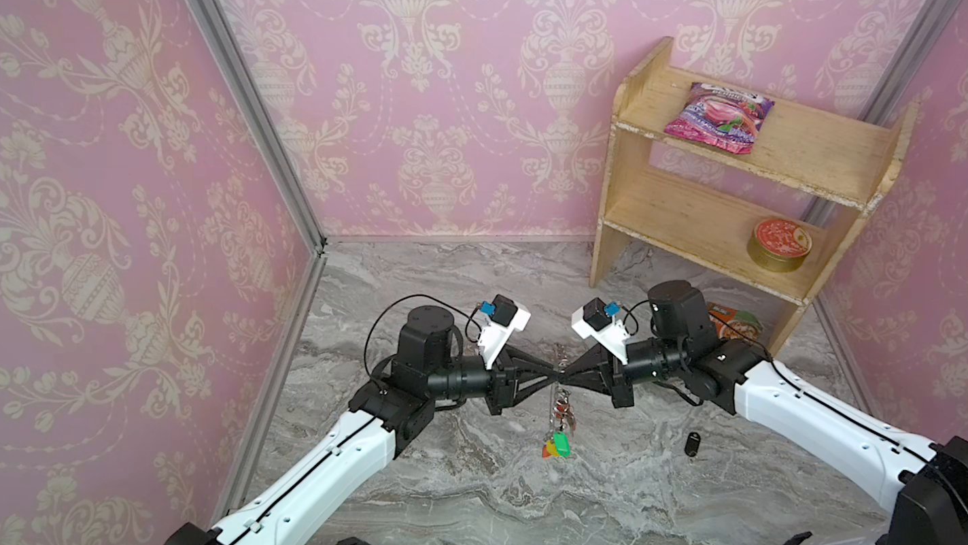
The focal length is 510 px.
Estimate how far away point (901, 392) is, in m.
0.946
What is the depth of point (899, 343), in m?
0.950
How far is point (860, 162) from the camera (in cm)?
74.5
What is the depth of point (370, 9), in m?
0.866
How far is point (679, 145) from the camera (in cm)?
77.9
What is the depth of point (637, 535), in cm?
80.7
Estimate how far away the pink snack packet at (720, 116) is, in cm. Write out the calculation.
Edges: (680, 105), (759, 127)
True size ≈ 12.4 cm
Size in the image = sqrt((759 - 680)^2 + (127 - 105)^2) = 82 px
Depth = focal length * true size / size in the image = 510 * 12.4 / 82 = 77.1 cm
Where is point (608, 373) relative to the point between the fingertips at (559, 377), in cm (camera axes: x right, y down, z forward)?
6.5, -1.3, -4.4
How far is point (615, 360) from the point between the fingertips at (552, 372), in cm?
9.9
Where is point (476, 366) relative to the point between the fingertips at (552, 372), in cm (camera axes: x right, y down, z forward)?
-10.3, -1.8, -6.0
